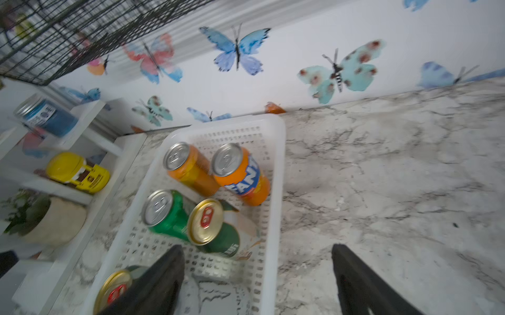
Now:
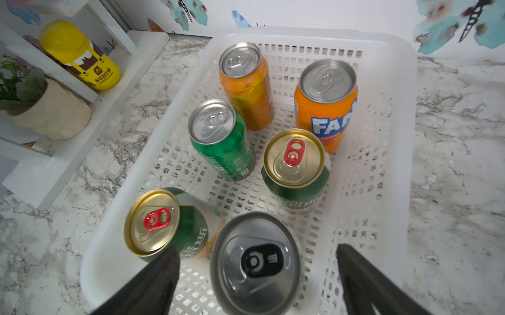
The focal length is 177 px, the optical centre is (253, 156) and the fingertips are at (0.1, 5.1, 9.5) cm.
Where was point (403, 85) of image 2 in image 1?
[277, 147]
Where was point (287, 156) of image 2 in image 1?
[202, 221]
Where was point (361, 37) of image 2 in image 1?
[252, 119]
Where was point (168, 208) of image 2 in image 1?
[125, 283]
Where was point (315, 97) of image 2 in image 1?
[220, 173]
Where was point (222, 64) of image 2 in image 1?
[166, 162]
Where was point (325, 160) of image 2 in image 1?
[225, 217]
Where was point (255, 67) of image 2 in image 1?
[186, 158]
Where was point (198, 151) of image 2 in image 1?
[152, 231]
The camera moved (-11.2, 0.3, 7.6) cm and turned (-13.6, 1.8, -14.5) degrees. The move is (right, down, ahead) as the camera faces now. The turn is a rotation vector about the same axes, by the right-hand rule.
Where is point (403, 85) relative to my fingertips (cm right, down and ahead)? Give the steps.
Match in image 1: (277, 147)
Lens distortion: small
Corrected for the turn = (277, 147) rotated by (13.6, -1.8, 14.5) degrees = (279, 110)
Parallax in x = 279 − 403 = -124 px
Pixels from centre = 279 − 253 = 26 px
Depth = (focal length × move right − pixels from centre × move ahead) ÷ parallax = (177 × (-11.2) − 26 × 7.6) ÷ (-124) = (-1982.4 − 197.6) ÷ (-124) = -2180 ÷ (-124) = 17.6 cm
Right of the camera ≈ 14.9 cm
Down from the camera ≈ -6.7 cm
From the fingertips = (right, down, depth) − fingertips = (14.9, -6.7, 17.6) − (0.1, 5.1, 9.5) = (14.8, -11.8, 8.1) cm
Between the fingers? no
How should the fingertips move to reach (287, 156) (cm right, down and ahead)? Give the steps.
Match in image 1: (202, 221)
Lens distortion: small
Corrected for the turn = (202, 221) rotated by (13.6, -1.8, 14.5) degrees = (190, 163)
Parallax in x = 190 − 287 = -97 px
Pixels from centre = 190 − 253 = -63 px
Depth = (focal length × move right − pixels from centre × move ahead) ÷ parallax = (177 × (-11.2) − (-63) × 7.6) ÷ (-97) = (-1982.4 − (-478.8)) ÷ (-97) = -1503.6 ÷ (-97) = 15.5 cm
Right of the camera = (x − centre x) × depth ÷ focal length = (287 − 253) × 15.5 ÷ 177 = 3.0 cm
Down from the camera = (y − centre y) × depth ÷ focal length = (156 − 156) × 15.5 ÷ 177 = 0.0 cm
From the fingertips = (right, down, depth) − fingertips = (3.0, 0.0, 15.5) − (0.1, 5.1, 9.5) = (2.9, -5.1, 6.0) cm
Between the fingers? no
